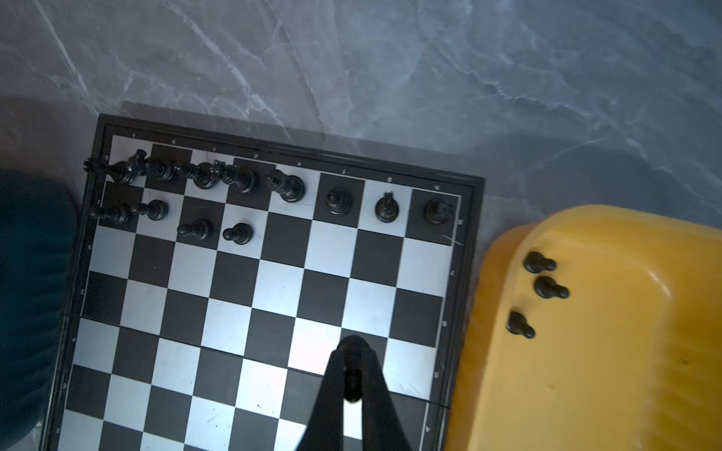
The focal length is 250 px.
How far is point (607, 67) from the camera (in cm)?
20.2
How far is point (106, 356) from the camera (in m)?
0.206
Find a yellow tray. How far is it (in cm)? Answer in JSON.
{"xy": [613, 381], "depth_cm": 19.1}
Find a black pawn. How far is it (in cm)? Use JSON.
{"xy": [239, 233], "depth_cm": 18.8}
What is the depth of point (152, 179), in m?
0.207
